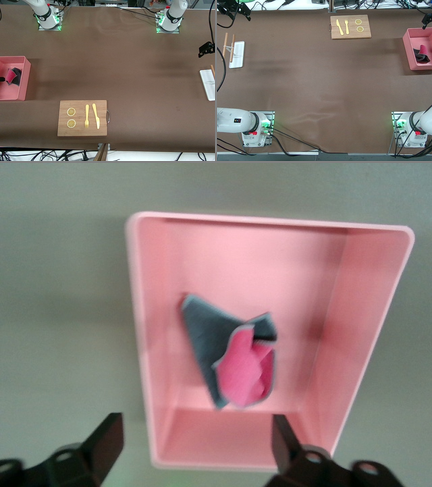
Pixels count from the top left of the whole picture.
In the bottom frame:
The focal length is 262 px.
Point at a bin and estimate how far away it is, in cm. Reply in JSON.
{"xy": [162, 452], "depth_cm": 36.7}
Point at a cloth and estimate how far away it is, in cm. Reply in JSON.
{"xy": [233, 359], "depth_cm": 32.4}
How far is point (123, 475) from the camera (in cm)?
52.4
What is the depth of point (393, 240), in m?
0.24
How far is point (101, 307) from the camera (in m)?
0.36
